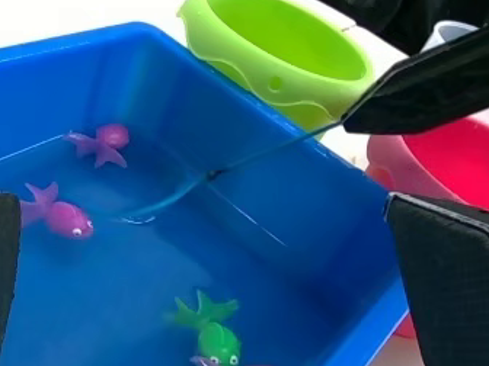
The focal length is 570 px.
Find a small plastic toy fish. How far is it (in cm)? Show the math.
Pixel: (111, 138)
Endpoints: (97, 131), (97, 167)
Apparent span = 167 - 131 = 36 px
Real span ≈ 2.0 cm
Distance from the camera = focal length * real span / apparent span = 570 * 2.0 / 36 = 31.7 cm
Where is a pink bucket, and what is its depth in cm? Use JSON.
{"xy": [463, 160], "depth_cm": 33.3}
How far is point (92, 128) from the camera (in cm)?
31.1
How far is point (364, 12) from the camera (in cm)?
87.0
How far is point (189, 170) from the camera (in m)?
0.32
